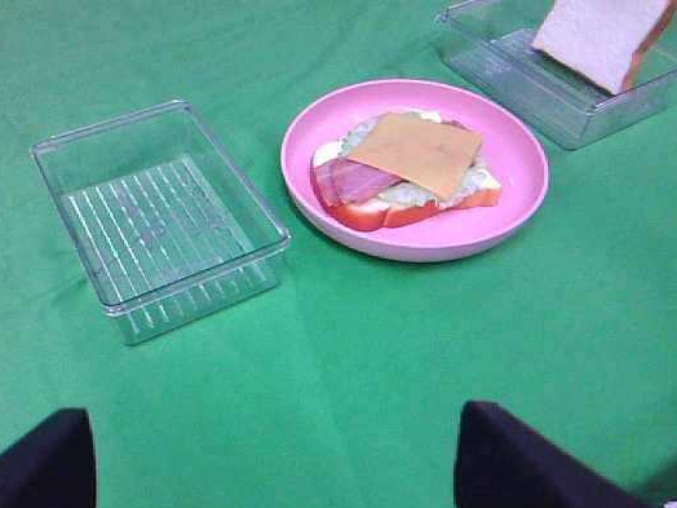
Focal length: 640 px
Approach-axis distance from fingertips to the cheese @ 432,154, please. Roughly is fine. 41 centimetres
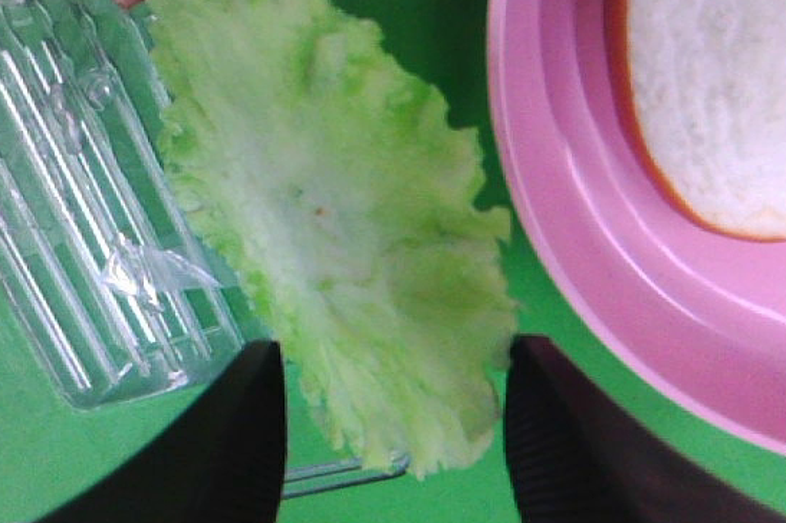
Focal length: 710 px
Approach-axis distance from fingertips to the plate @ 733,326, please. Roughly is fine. 5 centimetres
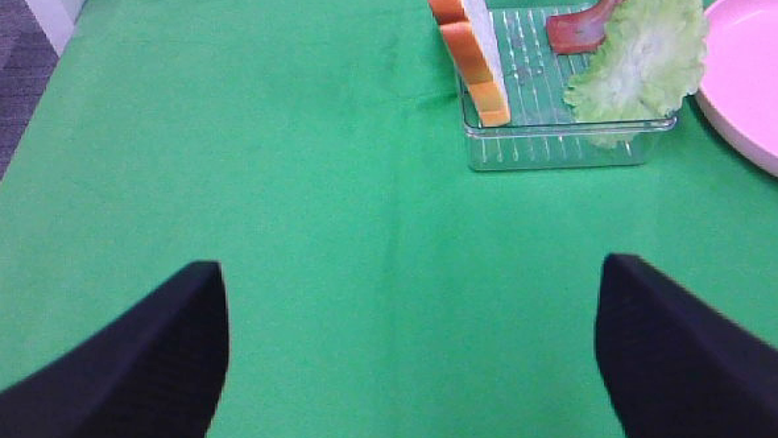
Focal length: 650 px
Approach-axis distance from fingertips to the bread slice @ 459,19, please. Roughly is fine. 25 centimetres
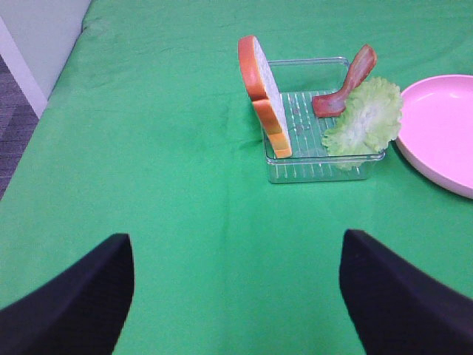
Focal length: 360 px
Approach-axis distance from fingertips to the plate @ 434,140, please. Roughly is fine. 34 centimetres
